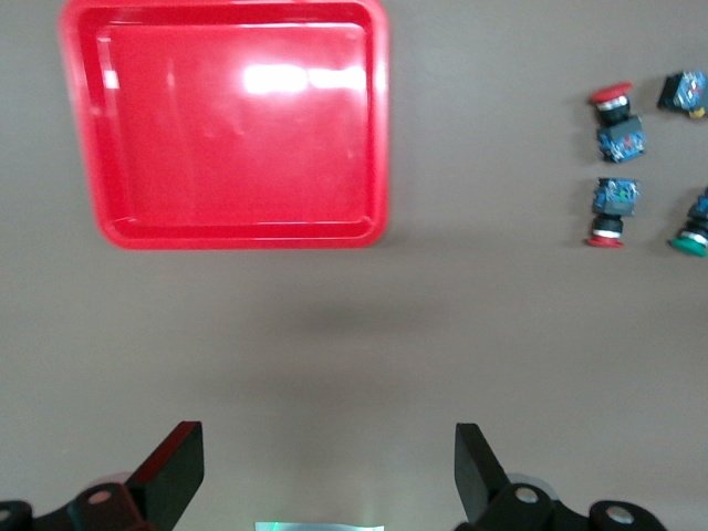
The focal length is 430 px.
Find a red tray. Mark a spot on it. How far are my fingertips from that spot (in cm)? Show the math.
Where the fingertips would meet: at (330, 432), depth ≈ 16.4 cm
Red tray: at (376, 122), depth ≈ 45.7 cm
Ahead = object depth - fingertip depth = 45.7 - 16.4 = 29.3 cm
Right of the fingertips ≈ 3.1 cm
Down from the fingertips ≈ -22.0 cm
Total distance = √(ahead² + right² + down²) = √(29.3² + 3.1² + (-22.0)²) = 36.8 cm
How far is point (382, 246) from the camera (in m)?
0.52
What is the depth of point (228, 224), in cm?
51.2
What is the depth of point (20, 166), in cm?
49.7
